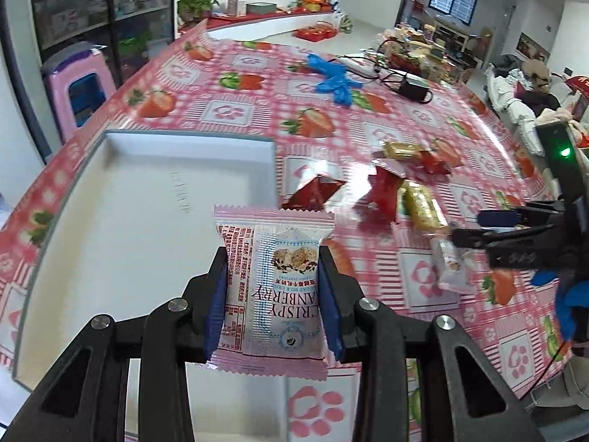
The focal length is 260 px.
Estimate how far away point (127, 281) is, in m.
0.191
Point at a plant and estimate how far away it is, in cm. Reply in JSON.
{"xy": [193, 5], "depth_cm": 159.1}
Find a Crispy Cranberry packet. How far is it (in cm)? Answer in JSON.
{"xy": [272, 332], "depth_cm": 9.3}
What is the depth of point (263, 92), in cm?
44.5
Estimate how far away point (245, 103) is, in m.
0.413
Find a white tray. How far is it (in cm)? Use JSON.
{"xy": [133, 229], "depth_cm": 22.6}
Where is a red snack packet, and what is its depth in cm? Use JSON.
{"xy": [311, 198], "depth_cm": 25.2}
